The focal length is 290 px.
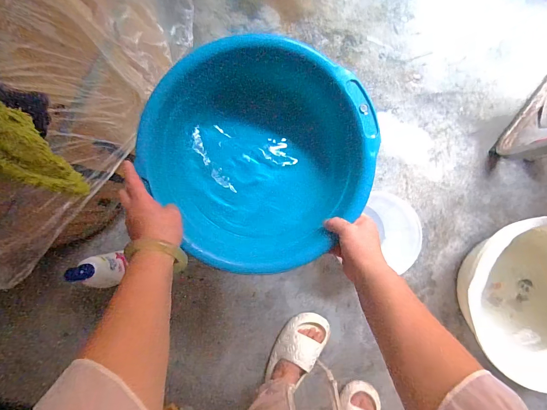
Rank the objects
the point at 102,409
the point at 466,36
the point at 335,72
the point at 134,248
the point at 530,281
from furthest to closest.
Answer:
the point at 466,36
the point at 530,281
the point at 335,72
the point at 134,248
the point at 102,409

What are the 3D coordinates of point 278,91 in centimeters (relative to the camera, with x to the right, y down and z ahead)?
(0.7, -18.0, 46.4)

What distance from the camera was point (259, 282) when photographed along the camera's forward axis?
0.866 meters

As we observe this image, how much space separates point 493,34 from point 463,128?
35.7cm

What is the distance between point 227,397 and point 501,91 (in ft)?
4.079

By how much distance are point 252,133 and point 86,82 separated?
0.968 ft

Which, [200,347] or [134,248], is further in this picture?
[200,347]

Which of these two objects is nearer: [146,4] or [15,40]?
[15,40]

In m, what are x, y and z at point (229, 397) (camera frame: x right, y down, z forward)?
(-0.126, 0.553, 0.844)

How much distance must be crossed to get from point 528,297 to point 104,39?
3.801 ft

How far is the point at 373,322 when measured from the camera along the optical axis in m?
0.336

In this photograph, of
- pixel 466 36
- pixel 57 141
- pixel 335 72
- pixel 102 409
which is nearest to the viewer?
pixel 102 409

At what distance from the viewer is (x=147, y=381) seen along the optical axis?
269mm

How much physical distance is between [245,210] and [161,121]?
0.200 m

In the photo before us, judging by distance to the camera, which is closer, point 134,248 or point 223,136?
point 134,248

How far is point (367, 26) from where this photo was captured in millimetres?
955

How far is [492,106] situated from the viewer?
910 millimetres

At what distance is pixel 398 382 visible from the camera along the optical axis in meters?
0.295

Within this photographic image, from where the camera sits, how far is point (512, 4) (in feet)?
3.163

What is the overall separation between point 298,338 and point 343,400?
21.1 centimetres

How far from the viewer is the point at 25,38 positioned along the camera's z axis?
38.2 cm

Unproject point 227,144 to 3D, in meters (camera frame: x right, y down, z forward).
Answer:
(-0.079, -0.105, 0.509)

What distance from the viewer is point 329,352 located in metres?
0.854
